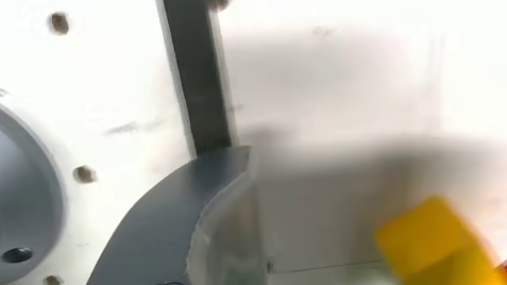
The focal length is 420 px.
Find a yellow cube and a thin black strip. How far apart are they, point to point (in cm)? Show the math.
Yellow cube: pixel (439, 260), depth ~ 18.9 cm
Thin black strip: pixel (190, 45), depth ~ 16.9 cm
Difference across the image ~ 14.3 cm
Depth difference = 18.9 - 16.9 = 2.0 cm
Total distance = sqrt(difference across the image**2 + depth difference**2) = sqrt(14.3**2 + 2.0**2) = 14.4 cm
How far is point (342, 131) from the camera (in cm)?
19.0
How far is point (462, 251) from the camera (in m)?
0.185
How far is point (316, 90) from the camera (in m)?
0.181
